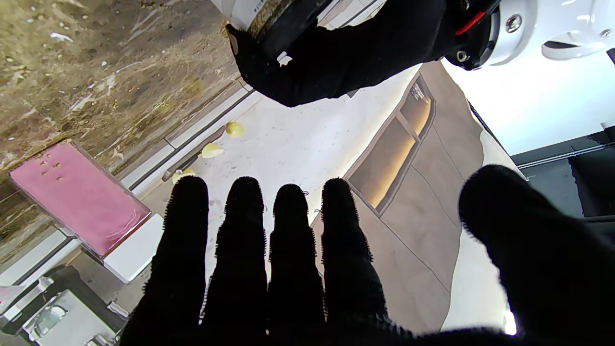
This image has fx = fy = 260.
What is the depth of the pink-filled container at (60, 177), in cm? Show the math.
Real size ~ 10.3 cm
Opposite edges: (35, 155), (127, 236)
Apparent size = sqrt((127 - 35)**2 + (236 - 155)**2) = 123 px
Depth = focal length * real size / apparent size = 260 * 10.3 / 123 = 21.8 cm
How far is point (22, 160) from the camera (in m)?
0.214
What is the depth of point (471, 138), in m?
1.033
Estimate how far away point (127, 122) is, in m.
0.313
